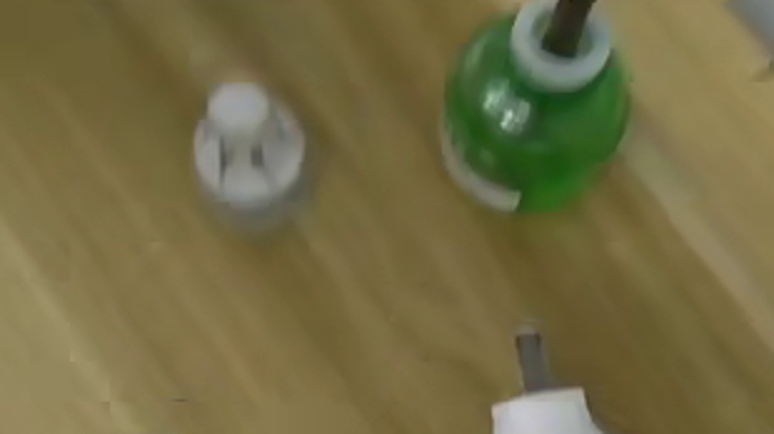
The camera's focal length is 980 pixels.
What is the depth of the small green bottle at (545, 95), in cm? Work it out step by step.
True size ≈ 3.9 cm
Edge pixels: (493, 23), (600, 170)
Apparent size = √((600 - 493)² + (170 - 23)²) = 182 px
Depth = focal length · true size / apparent size = 980 · 3.9 / 182 = 21.0 cm
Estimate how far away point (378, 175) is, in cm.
22.4
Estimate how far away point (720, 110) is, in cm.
23.7
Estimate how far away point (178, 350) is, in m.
0.211
